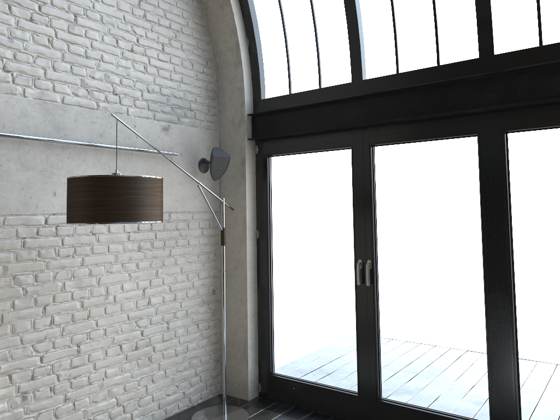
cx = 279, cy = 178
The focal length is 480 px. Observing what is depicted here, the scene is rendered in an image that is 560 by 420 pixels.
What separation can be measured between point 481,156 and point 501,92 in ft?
1.49

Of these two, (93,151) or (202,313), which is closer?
(93,151)

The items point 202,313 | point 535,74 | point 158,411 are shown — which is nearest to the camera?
point 535,74

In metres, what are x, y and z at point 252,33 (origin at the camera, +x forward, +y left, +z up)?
(4.60, 0.26, 1.38)

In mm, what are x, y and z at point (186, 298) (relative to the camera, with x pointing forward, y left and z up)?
(4320, 832, -1069)

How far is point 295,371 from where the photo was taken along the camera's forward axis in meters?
5.18

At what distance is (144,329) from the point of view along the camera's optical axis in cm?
393

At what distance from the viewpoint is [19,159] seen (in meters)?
3.20

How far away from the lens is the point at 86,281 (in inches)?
139

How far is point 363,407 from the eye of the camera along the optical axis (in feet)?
12.7

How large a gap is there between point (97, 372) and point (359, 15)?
3452 mm

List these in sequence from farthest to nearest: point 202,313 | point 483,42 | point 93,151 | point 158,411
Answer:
point 202,313, point 158,411, point 93,151, point 483,42

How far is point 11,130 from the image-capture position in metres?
3.17

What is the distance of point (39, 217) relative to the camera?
329 cm

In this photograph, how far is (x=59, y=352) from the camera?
11.0ft

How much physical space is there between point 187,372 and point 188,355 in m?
0.15

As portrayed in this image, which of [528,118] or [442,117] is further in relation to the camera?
[442,117]

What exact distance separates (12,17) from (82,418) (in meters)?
2.82

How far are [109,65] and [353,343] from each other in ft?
14.8

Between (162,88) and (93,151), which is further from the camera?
(162,88)

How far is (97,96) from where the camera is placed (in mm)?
3690

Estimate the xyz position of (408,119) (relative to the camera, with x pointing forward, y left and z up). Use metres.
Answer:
(3.67, -0.98, 0.45)

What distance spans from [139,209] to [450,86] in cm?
234
